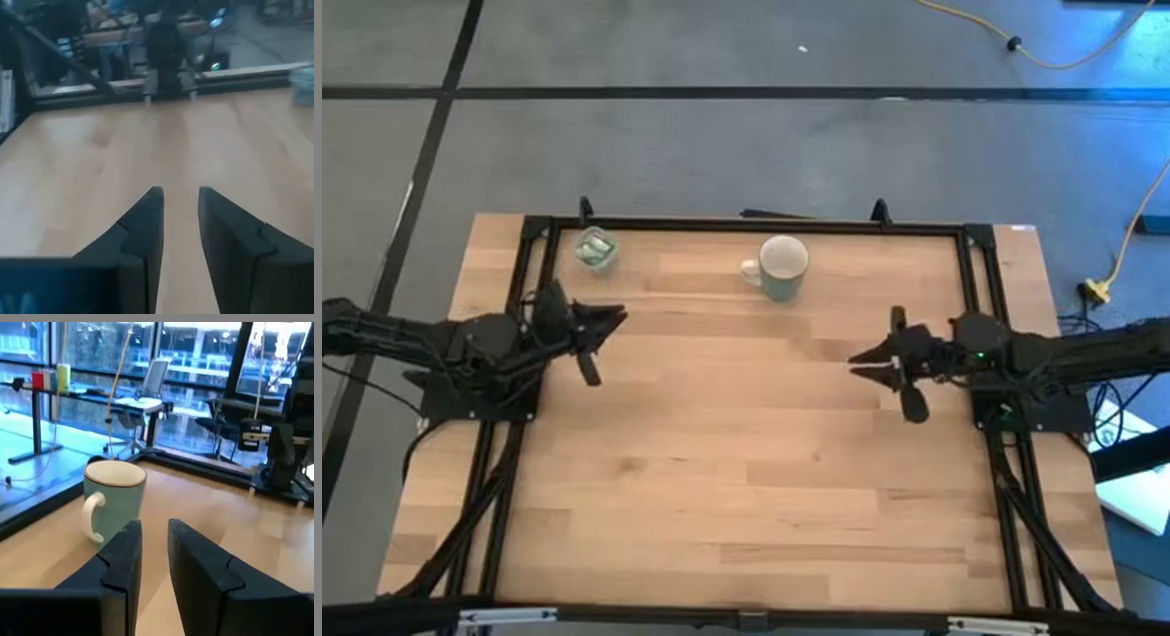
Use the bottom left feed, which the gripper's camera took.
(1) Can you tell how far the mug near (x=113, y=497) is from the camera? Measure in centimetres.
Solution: Approx. 39.3 cm
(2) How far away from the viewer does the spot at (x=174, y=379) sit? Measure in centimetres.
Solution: Approx. 340.1 cm
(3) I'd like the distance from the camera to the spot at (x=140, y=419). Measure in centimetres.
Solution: Approx. 293.9 cm
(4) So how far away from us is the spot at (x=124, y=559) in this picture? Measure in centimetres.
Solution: Approx. 7.0 cm
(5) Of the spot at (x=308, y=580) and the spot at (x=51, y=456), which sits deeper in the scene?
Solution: The spot at (x=51, y=456)
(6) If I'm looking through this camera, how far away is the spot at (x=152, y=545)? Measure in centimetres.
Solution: Approx. 46.8 cm
